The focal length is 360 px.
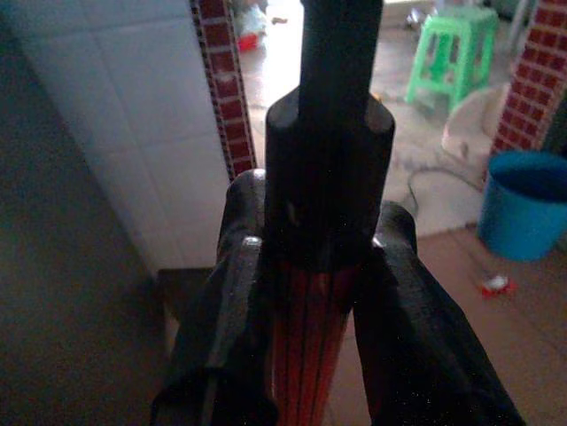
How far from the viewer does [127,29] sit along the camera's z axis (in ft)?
2.066

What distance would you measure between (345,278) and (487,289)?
3.413 feet

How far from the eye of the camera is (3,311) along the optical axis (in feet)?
1.335

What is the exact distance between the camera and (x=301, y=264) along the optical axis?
2.88 inches

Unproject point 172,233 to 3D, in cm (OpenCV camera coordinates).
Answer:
(-29.1, 5.8, 90.6)

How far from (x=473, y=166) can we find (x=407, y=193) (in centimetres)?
29.6

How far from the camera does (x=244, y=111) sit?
2.482ft

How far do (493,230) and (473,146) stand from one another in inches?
18.25

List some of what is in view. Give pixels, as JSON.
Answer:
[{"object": "dustpan handle", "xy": [338, 53]}]

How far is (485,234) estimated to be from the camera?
1049 millimetres

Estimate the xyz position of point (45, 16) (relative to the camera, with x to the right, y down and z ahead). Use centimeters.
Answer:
(-40.2, -32.0, 59.4)

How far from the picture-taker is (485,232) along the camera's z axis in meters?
1.045

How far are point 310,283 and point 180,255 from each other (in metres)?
0.925

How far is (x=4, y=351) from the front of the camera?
397mm

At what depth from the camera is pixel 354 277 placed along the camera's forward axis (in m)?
0.078

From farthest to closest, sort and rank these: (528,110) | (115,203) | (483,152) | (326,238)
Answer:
(483,152)
(528,110)
(115,203)
(326,238)

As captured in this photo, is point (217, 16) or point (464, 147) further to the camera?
point (464, 147)
